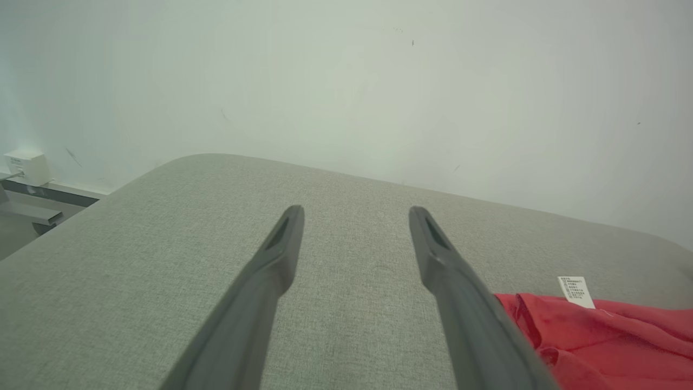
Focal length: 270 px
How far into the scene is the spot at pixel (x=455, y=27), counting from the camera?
It's about 52.0 centimetres away.

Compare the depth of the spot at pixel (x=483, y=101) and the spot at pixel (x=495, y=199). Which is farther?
The farther one is the spot at pixel (x=495, y=199).

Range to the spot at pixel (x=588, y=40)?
Around 51.2 centimetres.

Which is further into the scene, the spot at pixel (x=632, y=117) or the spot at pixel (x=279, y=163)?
The spot at pixel (x=632, y=117), it's more distant.

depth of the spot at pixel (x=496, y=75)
55.5 centimetres or so.

